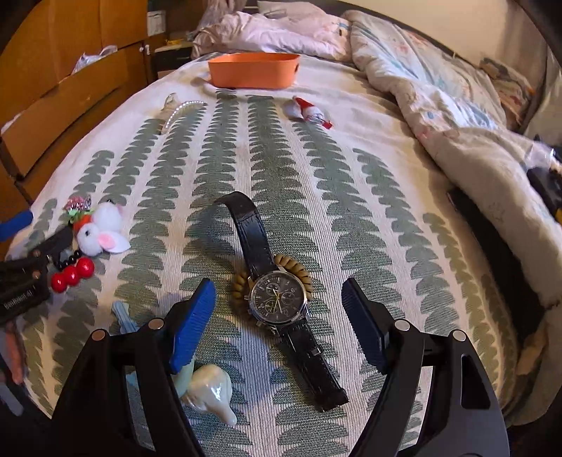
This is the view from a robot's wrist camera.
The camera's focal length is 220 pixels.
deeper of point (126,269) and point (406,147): Point (406,147).
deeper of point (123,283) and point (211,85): Point (211,85).
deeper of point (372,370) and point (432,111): Point (432,111).
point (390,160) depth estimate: 26.7 centimetres.
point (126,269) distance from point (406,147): 42.0 centimetres.
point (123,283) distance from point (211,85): 43.5 centimetres.
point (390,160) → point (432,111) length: 21.8 centimetres.
